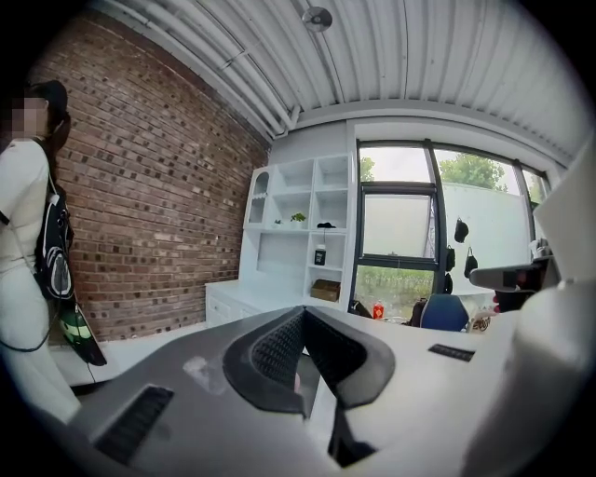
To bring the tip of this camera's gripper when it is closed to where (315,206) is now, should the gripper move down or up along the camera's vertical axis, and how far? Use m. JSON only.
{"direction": "up", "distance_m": 0.301}

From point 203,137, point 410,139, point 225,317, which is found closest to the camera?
point 225,317

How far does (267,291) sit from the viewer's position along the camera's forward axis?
105.5 cm

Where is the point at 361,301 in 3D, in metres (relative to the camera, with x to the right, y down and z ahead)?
(0.663, 0.685, 1.404)

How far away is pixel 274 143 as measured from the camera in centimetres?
175.9

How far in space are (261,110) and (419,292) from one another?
2.49 meters

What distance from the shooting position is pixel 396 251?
1.38 m

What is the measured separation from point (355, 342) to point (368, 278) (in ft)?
5.11

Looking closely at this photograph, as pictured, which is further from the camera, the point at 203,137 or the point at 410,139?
the point at 410,139

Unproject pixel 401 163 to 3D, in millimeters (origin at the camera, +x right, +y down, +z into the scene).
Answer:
(1209, -906, 1369)

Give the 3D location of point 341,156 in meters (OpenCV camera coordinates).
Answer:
(0.315, -0.642, 0.997)

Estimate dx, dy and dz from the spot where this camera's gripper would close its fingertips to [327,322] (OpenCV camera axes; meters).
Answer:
(0.009, 0.000, -0.029)

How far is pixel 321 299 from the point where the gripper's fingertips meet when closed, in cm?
92.6

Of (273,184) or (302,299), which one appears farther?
(273,184)

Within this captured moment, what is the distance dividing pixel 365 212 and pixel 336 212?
550 mm

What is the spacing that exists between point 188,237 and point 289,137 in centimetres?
171.0

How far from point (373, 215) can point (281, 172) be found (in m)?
1.11

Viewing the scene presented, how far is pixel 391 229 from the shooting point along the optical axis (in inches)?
55.73

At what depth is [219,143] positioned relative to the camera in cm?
105.5

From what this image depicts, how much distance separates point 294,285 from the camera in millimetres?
1319

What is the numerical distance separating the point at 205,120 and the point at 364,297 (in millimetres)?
2321

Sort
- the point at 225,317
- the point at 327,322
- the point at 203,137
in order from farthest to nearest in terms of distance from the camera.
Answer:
the point at 203,137
the point at 225,317
the point at 327,322

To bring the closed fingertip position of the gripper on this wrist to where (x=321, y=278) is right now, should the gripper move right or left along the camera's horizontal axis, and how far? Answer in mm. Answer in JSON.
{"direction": "right", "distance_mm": 178}

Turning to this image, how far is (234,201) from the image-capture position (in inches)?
52.02

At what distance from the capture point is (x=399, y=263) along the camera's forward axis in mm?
1235

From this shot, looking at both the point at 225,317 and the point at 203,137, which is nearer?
the point at 225,317

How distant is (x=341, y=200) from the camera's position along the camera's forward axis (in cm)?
116.2
